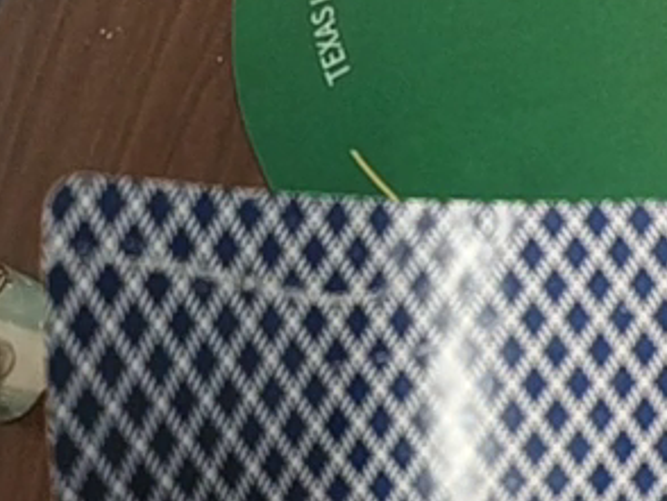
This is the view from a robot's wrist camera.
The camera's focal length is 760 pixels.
Prompt: Under 50 mm from the camera, point x=404, y=327?
Response: No.

Prompt: Depth to point x=438, y=41, please. Answer in mm. Digits only.
Response: 301

Prompt: So how far away from us is point x=14, y=363 in this picture (mm)? Digits only.
Response: 325

Prompt: Identify the one closer to the camera: point x=368, y=234 or point x=230, y=162.
Response: point x=368, y=234

Prompt: What's the extra depth of point x=150, y=141 beyond point x=611, y=323 (mm)? Digits only.
Response: 298

Prompt: dist point x=611, y=323 to point x=438, y=41 (mm)? Digits only.
Response: 253

Prompt: Find the distance between point x=368, y=234 and point x=14, y=363. Answer in mm. Digits only.
Response: 304

